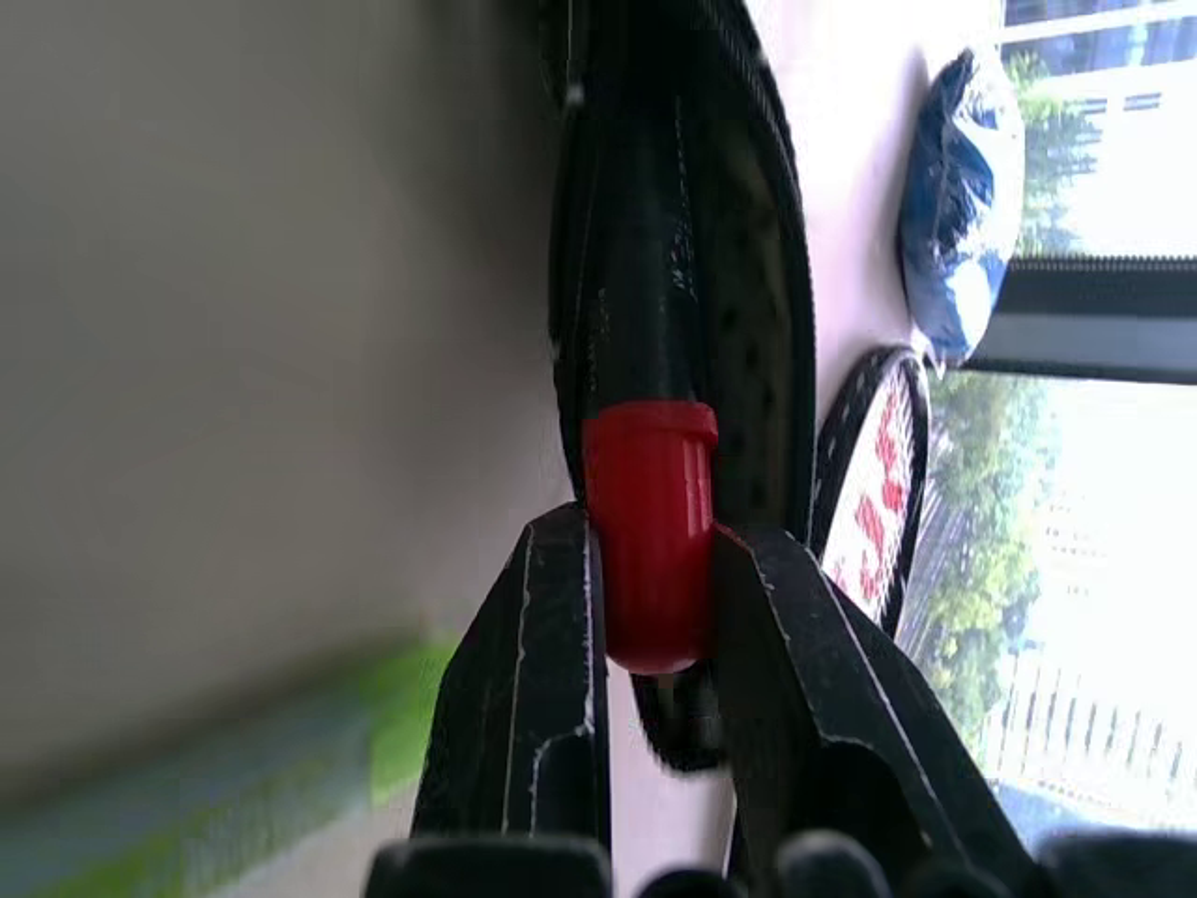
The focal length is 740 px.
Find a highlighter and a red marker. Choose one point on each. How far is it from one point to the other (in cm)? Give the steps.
Highlighter: at (223, 784), depth ≈ 11.1 cm
Red marker: at (648, 506), depth ≈ 9.2 cm
Difference in the image plane ≈ 7.7 cm
Depth difference = 11.1 - 9.2 = 1.9 cm
Distance = sqrt(difference in the image plane^2 + depth difference^2) = sqrt(7.7^2 + 1.9^2) = 7.9 cm
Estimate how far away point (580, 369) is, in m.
0.114
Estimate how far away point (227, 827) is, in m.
0.112
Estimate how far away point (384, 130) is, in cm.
12.0
